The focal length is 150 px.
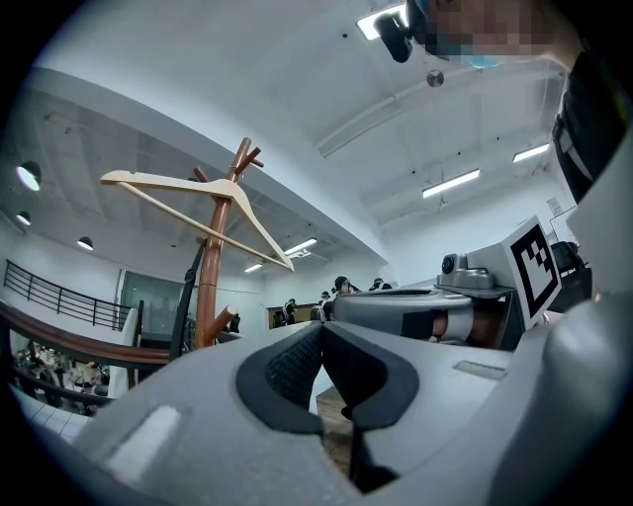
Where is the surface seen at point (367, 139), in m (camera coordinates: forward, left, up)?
(1.962, -0.787, 1.736)

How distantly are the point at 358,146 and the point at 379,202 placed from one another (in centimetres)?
128.9

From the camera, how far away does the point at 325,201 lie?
1737 mm

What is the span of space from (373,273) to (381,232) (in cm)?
108.6

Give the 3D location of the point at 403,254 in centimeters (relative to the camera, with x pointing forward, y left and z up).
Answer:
(339.4, -212.1, -10.1)

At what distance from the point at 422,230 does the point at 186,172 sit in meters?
5.109

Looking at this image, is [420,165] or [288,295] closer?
[420,165]

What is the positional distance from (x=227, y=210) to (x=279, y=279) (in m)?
5.762

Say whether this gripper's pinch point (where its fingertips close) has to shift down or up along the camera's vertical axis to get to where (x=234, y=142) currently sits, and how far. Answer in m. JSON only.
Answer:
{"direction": "up", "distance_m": 0.847}

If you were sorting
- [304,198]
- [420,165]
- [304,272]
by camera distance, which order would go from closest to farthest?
[304,198], [420,165], [304,272]

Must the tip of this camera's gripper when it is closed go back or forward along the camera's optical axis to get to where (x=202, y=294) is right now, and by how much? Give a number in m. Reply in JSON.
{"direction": "forward", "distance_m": 0.104}

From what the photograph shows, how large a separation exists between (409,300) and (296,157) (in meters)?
1.843

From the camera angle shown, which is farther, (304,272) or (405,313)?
(304,272)

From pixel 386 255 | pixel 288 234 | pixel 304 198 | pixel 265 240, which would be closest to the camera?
pixel 265 240

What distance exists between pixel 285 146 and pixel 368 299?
1821mm

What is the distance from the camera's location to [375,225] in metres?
3.368

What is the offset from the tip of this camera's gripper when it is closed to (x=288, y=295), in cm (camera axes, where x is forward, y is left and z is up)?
(515.3, 105.9, -161.5)

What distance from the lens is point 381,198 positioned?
2961 millimetres

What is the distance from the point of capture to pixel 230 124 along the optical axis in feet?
2.942

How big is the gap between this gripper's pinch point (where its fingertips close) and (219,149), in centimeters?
117.8

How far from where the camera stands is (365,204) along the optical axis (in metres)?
3.131

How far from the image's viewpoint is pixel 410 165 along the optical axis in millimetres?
2324

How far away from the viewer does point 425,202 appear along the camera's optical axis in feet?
9.537

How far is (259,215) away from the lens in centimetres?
333.2

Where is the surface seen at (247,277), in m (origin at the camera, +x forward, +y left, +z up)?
(5.757, 2.845, -1.104)

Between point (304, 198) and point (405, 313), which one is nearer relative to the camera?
point (405, 313)

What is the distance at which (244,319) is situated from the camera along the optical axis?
17.014ft
